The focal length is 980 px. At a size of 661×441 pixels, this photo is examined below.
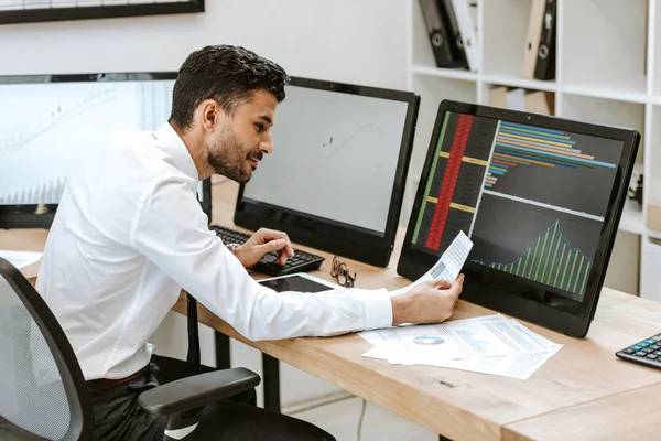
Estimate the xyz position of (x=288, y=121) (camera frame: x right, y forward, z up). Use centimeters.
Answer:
(-11, 253, 25)

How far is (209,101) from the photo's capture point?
1911 millimetres

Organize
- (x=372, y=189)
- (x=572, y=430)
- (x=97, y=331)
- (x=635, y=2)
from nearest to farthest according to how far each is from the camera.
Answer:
(x=572, y=430), (x=97, y=331), (x=372, y=189), (x=635, y=2)

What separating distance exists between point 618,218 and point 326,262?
0.77m

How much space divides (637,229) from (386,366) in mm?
1358

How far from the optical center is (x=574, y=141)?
1.88 m

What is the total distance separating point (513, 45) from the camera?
3.24 metres

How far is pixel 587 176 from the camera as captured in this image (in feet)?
6.07

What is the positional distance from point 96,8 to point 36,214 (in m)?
0.71

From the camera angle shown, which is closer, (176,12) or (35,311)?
(35,311)

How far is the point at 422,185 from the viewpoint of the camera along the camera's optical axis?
2164 mm

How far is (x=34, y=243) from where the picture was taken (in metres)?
2.53

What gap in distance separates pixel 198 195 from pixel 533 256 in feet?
3.51

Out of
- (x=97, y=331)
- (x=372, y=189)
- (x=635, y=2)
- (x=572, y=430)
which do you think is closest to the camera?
(x=572, y=430)

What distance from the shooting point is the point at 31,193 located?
8.65ft

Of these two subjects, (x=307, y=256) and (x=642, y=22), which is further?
(x=642, y=22)

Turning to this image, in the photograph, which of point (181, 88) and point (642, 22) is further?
point (642, 22)

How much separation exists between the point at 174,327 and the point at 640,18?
1758 mm

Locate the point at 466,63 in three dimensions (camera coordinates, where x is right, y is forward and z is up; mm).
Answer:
(468, 3385, 540)

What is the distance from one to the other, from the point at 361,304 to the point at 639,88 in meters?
1.40

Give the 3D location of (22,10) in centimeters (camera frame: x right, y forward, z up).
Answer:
(-90, 287, 61)

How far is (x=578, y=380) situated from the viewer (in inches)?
63.4

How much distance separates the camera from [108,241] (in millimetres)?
1848
